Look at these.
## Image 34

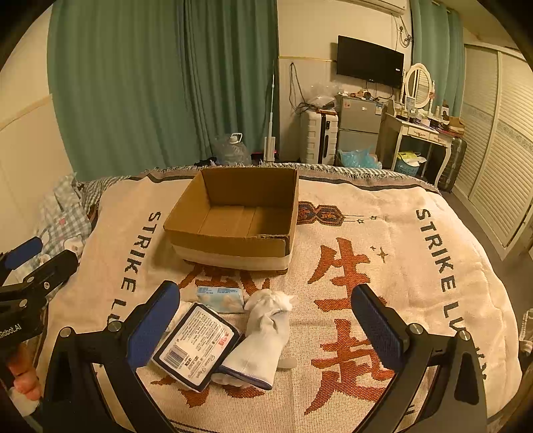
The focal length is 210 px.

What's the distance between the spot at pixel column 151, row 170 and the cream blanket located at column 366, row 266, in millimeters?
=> 712
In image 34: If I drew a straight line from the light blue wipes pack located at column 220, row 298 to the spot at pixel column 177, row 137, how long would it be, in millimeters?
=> 1777
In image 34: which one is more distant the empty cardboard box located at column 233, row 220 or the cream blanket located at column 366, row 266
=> empty cardboard box
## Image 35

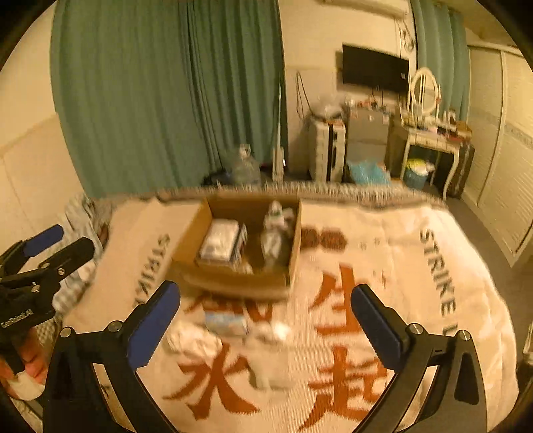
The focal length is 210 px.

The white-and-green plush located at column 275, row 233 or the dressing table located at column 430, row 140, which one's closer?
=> white-and-green plush
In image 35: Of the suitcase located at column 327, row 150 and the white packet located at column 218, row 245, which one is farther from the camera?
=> suitcase
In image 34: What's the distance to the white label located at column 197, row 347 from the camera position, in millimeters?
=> 229
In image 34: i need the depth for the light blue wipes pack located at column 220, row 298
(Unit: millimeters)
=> 298
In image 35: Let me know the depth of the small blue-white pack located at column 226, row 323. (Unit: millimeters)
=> 311
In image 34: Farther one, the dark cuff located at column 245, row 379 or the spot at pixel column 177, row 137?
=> spot at pixel column 177, row 137
